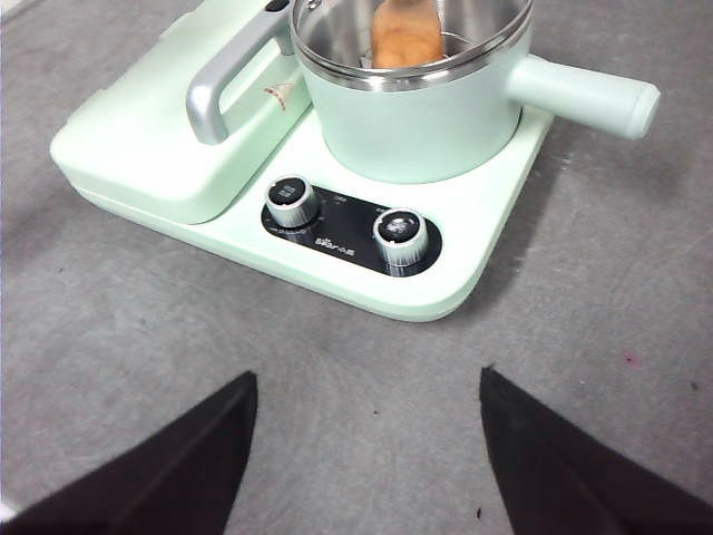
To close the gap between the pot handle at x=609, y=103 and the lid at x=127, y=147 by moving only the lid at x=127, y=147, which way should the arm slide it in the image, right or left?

right

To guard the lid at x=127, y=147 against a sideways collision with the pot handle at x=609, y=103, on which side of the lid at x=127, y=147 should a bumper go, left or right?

right

